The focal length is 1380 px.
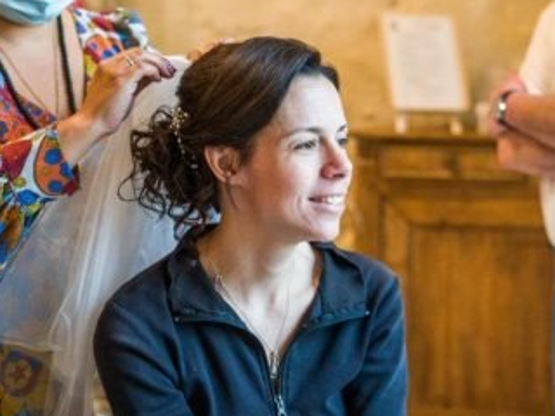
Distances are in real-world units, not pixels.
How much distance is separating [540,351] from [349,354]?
2011mm

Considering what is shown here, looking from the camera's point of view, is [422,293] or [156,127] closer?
[156,127]

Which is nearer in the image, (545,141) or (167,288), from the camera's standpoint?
(167,288)

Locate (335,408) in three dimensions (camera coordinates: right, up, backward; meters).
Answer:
(0.07, -0.25, -1.75)

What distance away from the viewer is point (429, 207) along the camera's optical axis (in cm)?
372

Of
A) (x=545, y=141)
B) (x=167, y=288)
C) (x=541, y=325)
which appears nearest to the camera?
(x=167, y=288)

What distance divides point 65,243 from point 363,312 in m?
0.41

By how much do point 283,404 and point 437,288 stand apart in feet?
6.77

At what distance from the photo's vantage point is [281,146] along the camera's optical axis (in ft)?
5.78

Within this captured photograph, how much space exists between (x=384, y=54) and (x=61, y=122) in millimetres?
2623

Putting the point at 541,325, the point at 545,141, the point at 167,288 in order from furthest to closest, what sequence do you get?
the point at 541,325 > the point at 545,141 > the point at 167,288

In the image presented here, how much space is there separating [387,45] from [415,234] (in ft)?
2.06

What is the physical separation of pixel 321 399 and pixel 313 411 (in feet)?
0.06

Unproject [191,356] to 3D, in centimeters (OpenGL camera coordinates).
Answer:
(-11, -18, -170)

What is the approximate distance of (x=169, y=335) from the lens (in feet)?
5.56

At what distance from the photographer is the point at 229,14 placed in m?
4.37

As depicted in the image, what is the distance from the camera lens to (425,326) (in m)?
3.75

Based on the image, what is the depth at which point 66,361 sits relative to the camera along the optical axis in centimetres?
178

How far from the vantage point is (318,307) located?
1.76 m

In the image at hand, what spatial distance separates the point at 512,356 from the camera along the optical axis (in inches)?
145

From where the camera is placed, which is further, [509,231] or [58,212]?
[509,231]

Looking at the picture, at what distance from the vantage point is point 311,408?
67.9 inches

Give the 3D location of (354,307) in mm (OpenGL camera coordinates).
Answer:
(98, -126, -1770)
